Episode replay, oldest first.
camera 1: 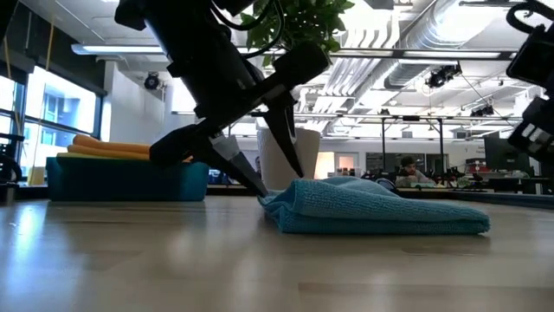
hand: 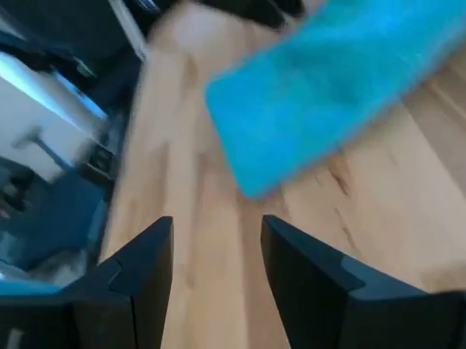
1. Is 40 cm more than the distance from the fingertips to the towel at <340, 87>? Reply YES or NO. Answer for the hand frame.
YES
